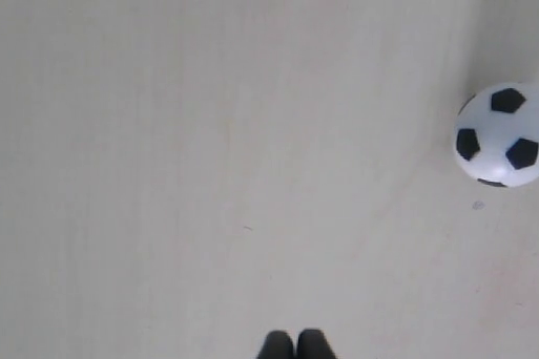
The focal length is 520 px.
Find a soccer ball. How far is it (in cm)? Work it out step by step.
Pixel: (510, 126)
Endpoints: (506, 186), (513, 83)
Size in the image = √((513 - 506)² + (186 - 83)²) = 103 px
True size ≈ 3.3 cm
Depth = focal length · true size / size in the image = 520 · 3.3 / 103 = 16.7 cm
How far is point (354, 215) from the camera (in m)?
0.209
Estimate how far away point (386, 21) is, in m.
0.177
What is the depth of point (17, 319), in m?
0.211
